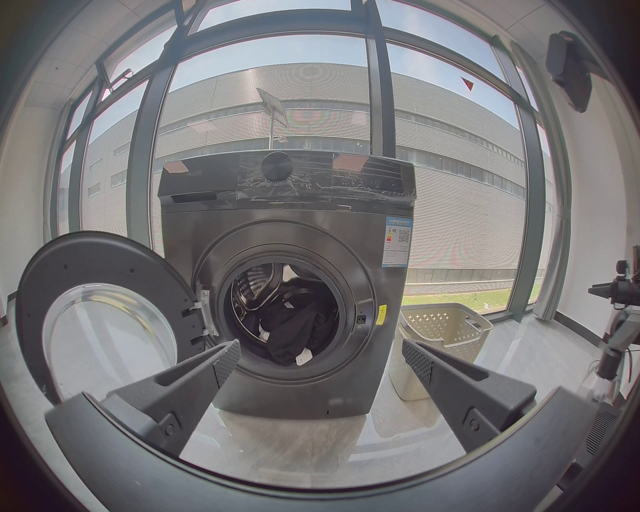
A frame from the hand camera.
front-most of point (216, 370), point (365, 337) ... Point (216, 370)
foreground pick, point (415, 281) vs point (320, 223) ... Point (320, 223)
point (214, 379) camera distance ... 65 mm
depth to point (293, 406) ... 455 mm
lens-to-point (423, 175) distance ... 883 mm
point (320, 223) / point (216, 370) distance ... 303 mm
